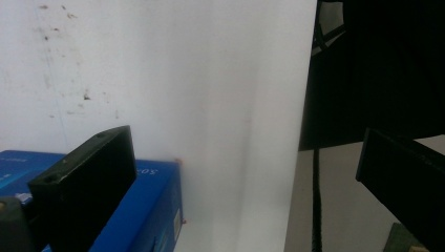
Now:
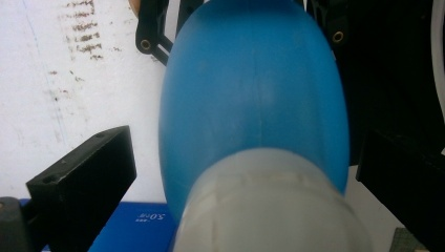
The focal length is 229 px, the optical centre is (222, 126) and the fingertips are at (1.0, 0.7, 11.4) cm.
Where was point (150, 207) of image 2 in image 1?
[143, 163]
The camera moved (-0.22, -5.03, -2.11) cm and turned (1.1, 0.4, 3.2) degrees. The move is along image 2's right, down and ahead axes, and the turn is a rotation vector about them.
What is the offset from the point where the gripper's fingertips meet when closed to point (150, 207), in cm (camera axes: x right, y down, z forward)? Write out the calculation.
Match in image 1: (143, 163)
Lens distortion: small
With the camera's turn undone = (143, 163) rotated by (-1.1, -0.4, -3.2) degrees = (143, 172)
Parallax in y = 172 - 207 = -35 px
Pixels from centre = 172 - 126 = 46 px
Depth = (focal length * move down - pixels from centre * move ahead) / parallax = (229 * (-5.03) - 46 * (-2.11)) / (-35) = (-1151.87 - (-97.06)) / (-35) = -1054.81 / (-35) = 30.1 cm
Right of the camera = (x - centre x) * depth / focal length = (150 - 222) * 30.1 / 229 = -9.5 cm
Down from the camera = (y - centre y) * depth / focal length = (207 - 126) * 30.1 / 229 = 10.6 cm
Offset = (right, down, depth) - fingertips = (-9.5, 10.6, 30.1) - (1.0, 0.7, 11.4) = (-10.5, 9.9, 18.7) cm
If I closed now, would that point be between the fingertips? no
